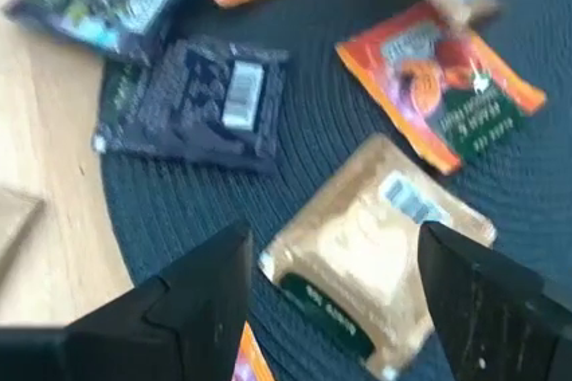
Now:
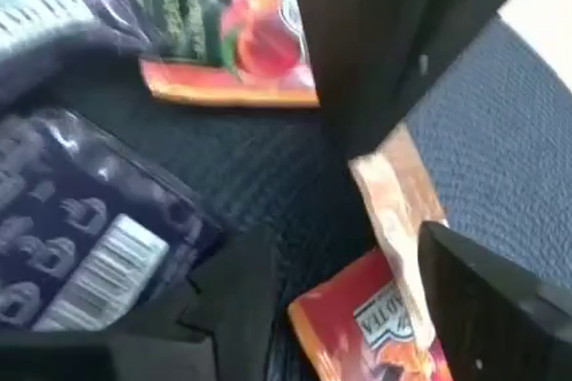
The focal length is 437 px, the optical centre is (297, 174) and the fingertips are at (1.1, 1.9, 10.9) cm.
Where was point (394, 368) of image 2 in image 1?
[406, 77]
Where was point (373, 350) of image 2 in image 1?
[394, 65]
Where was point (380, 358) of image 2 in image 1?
[399, 68]
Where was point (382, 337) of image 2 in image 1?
[400, 58]
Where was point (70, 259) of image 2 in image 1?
[222, 90]
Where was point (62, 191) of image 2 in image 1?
[204, 65]
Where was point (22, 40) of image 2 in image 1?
[155, 11]
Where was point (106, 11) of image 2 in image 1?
out of view
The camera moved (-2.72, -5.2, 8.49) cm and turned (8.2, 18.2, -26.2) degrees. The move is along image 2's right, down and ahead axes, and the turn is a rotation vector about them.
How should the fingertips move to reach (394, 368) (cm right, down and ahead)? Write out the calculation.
Match in image 1: (406, 77)
Lens distortion: small
Without the rotation = (406, 77) rotated by (-8.2, -18.2, 26.2) degrees = (285, 166)
Parallax in y = 166 - 368 = -202 px
Pixels from centre = 166 - 174 = -8 px
Depth = (focal length · move down - pixels from centre · move ahead) / parallax = (437 · (-5.2) - (-8) · 8.49) / (-202) = (-2272.4 - (-67.92)) / (-202) = -2204.48 / (-202) = 10.9 cm
Right of the camera = (x - centre x) · depth / focal length = (394 - 297) · 10.9 / 437 = 2.4 cm
Down from the camera = (y - centre y) · depth / focal length = (368 - 174) · 10.9 / 437 = 4.8 cm
Offset = (right, down, depth) - fingertips = (2.4, 4.8, 10.9) - (1.1, 1.9, 10.9) = (1.3, 2.9, 0.0) cm
Is that point where the fingertips would close? no
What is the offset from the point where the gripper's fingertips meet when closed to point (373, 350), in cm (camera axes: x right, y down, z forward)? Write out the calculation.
Match in image 1: (394, 65)
Lens distortion: small
Without the rotation = (394, 65) rotated by (-8.2, -18.2, 26.2) degrees = (280, 151)
Parallax in y = 151 - 350 = -199 px
Pixels from centre = 151 - 174 = -23 px
Depth = (focal length · move down - pixels from centre · move ahead) / parallax = (437 · (-5.2) - (-23) · 8.49) / (-199) = (-2272.4 - (-195.27)) / (-199) = -2077.13 / (-199) = 10.4 cm
Right of the camera = (x - centre x) · depth / focal length = (373 - 297) · 10.4 / 437 = 1.8 cm
Down from the camera = (y - centre y) · depth / focal length = (350 - 174) · 10.4 / 437 = 4.2 cm
Offset = (right, down, depth) - fingertips = (1.8, 4.2, 10.4) - (1.1, 1.9, 10.9) = (0.7, 2.3, -0.5) cm
Is that point where the fingertips would close? no
